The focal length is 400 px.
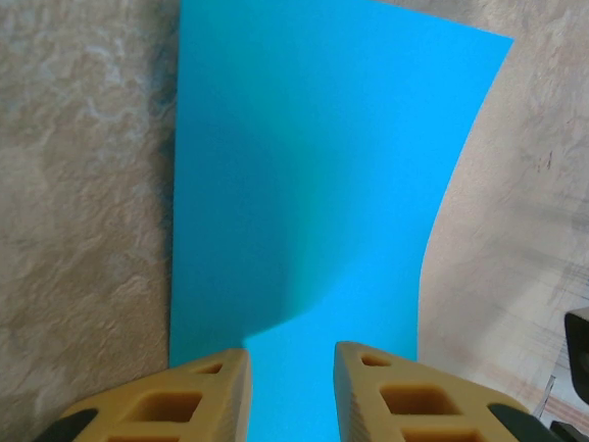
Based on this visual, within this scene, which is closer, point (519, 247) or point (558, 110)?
point (558, 110)

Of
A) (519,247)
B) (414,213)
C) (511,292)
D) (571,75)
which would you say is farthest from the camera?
(511,292)

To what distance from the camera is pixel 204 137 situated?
0.07 meters

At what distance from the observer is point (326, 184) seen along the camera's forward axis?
9.1 centimetres

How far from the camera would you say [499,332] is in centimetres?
27.1

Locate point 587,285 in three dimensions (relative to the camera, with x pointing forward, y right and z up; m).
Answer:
(0.574, 0.417, -0.092)

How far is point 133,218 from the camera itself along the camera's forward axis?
0.207 feet

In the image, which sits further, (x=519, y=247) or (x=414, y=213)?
(x=519, y=247)

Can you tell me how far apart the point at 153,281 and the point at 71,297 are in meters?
0.01

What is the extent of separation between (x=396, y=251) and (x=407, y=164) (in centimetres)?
2.7

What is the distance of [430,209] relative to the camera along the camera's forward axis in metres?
0.13

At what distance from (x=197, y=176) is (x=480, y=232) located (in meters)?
0.15

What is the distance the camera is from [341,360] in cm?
8.3

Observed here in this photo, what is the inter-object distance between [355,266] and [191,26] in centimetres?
7.4

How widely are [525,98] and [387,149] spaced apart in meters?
0.10

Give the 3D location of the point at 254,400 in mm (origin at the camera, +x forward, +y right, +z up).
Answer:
(101, -10, -46)

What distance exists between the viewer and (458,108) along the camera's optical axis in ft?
0.40

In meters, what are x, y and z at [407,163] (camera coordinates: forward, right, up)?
(0.111, 0.031, 0.016)

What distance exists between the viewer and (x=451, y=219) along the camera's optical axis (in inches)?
6.04

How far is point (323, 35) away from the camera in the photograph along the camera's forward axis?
7.7cm

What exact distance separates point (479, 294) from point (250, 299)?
16.4 centimetres

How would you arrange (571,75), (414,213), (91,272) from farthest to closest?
(571,75) → (414,213) → (91,272)

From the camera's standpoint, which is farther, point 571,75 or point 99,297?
point 571,75
